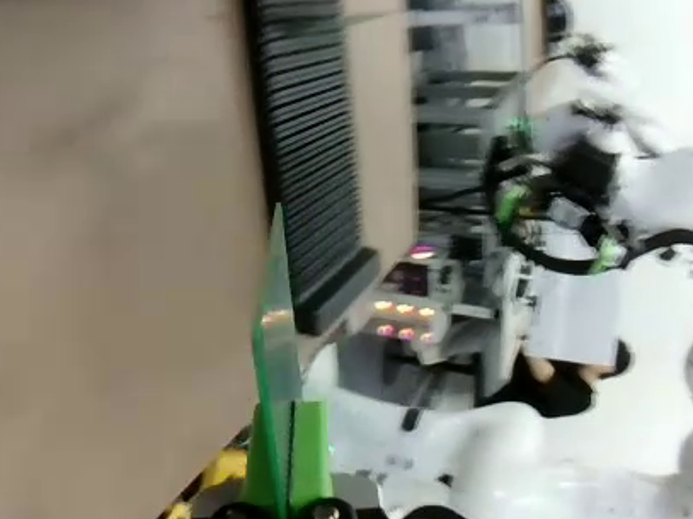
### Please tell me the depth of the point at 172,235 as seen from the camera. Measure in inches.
18.9 in

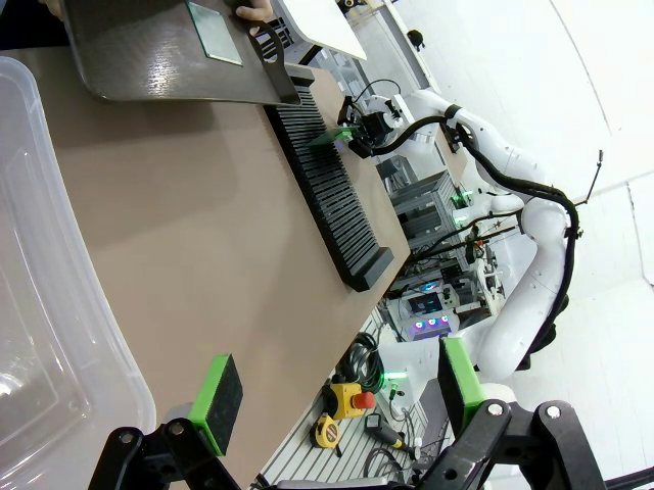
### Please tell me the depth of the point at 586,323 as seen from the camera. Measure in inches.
137.9 in

